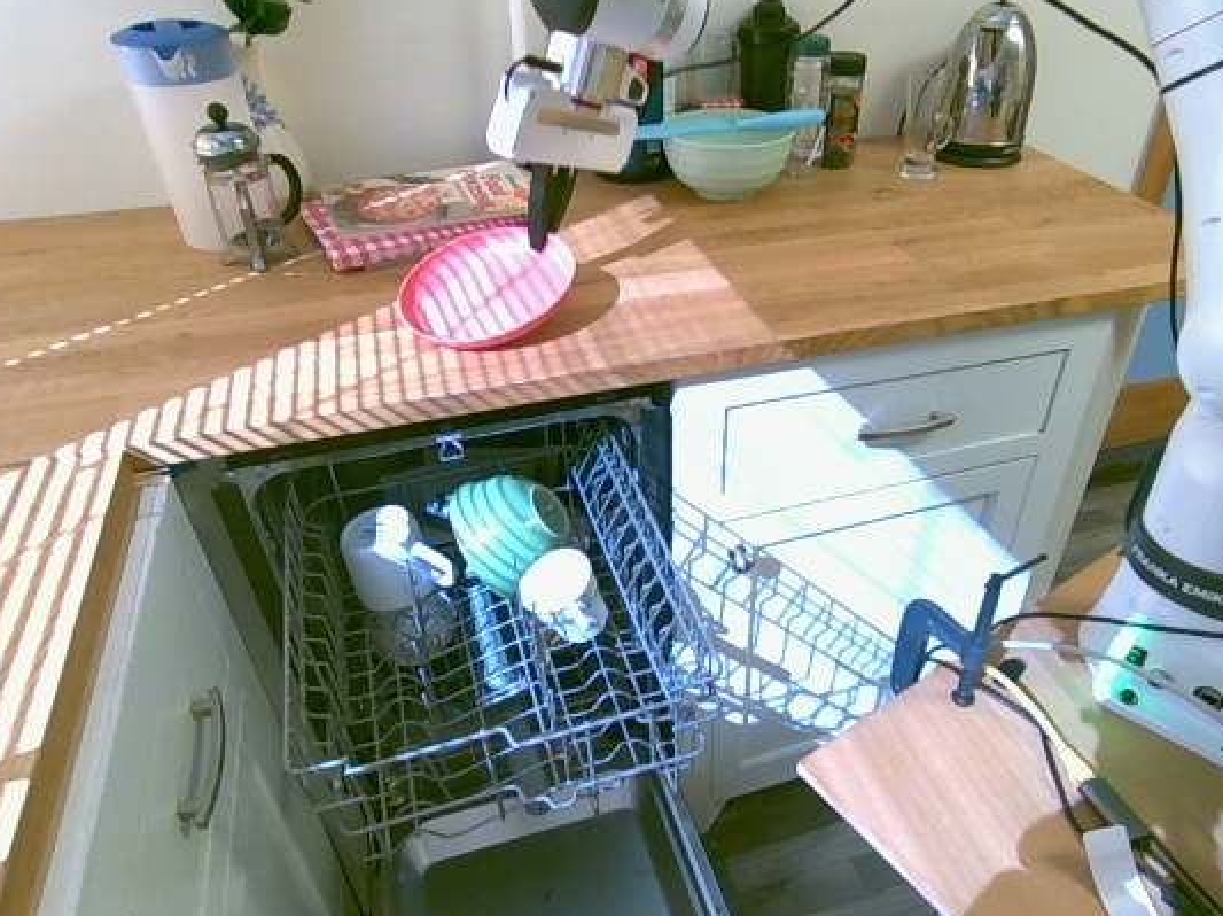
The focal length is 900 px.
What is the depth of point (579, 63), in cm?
90.1
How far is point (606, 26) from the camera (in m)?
0.801
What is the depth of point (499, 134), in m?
0.895
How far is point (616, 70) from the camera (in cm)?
92.1
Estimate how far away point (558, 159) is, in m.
0.957
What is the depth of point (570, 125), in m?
0.948
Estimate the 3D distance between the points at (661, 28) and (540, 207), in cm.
24.0
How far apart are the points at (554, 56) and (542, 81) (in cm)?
3.0
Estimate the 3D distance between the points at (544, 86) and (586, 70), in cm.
4.7
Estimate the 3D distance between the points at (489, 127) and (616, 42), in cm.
15.6
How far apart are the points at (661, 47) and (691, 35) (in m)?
0.030
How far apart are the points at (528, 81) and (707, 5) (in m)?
0.185
